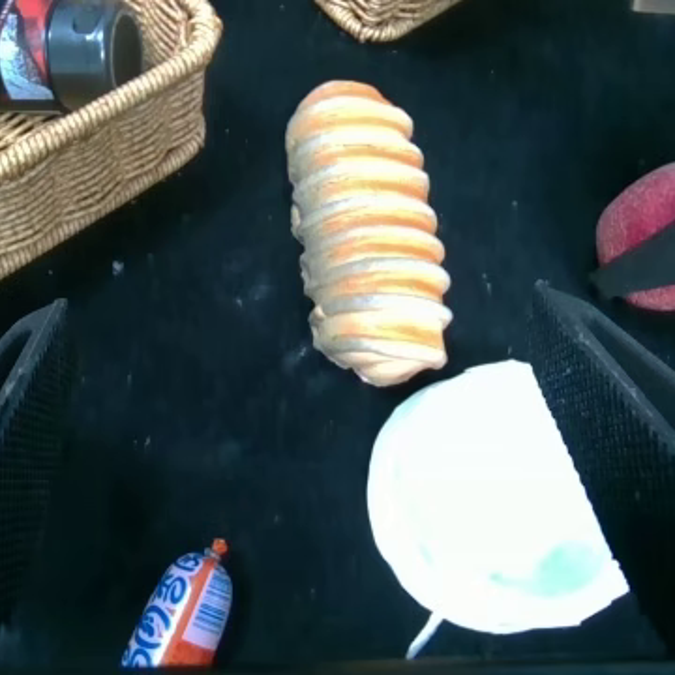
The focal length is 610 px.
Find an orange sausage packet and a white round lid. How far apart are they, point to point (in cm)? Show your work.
Orange sausage packet: at (182, 610), depth ≈ 20.2 cm
White round lid: at (486, 497), depth ≈ 24.7 cm
Offset in the image plane ≈ 12.2 cm
Depth offset = 24.7 − 20.2 = 4.5 cm
Straight-line distance = √(offset in the image plane² + depth offset²) = √(12.2² + 4.5²) = 13.0 cm
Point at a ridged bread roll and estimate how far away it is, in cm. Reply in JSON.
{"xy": [370, 224], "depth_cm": 25.0}
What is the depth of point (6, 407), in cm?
8.6
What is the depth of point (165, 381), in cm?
25.7
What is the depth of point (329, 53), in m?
0.332
